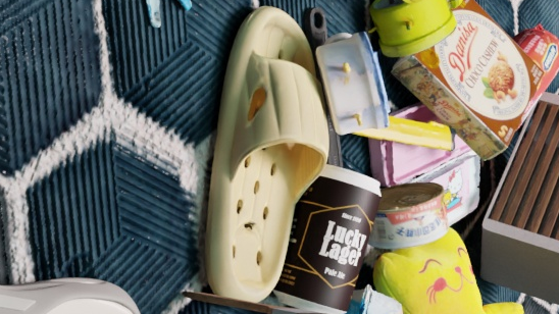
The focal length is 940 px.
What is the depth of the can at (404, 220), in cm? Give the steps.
Opposite edges: (373, 224), (450, 224)
True size across the line of sight ~ 7.5 cm
Apparent size = 450 - 373 = 77 px
Depth = focal length * true size / apparent size = 940 * 7.5 / 77 = 91.6 cm
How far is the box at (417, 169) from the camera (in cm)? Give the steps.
Opposite edges: (369, 140), (457, 223)
True size across the line of sight ~ 13.5 cm
Apparent size = sqrt((457 - 369)**2 + (223 - 140)**2) = 121 px
Depth = focal length * true size / apparent size = 940 * 13.5 / 121 = 104.9 cm
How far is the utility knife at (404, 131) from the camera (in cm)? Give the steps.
Opposite edges: (354, 132), (452, 148)
True size across the line of sight ~ 10.0 cm
Apparent size = sqrt((452 - 354)**2 + (148 - 132)**2) = 99 px
Depth = focal length * true size / apparent size = 940 * 10.0 / 99 = 94.9 cm
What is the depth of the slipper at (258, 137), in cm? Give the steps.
Opposite edges: (288, 13), (243, 301)
True size across the line of sight ~ 24.9 cm
Apparent size = sqrt((288 - 243)**2 + (301 - 13)**2) = 291 px
Depth = focal length * true size / apparent size = 940 * 24.9 / 291 = 80.4 cm
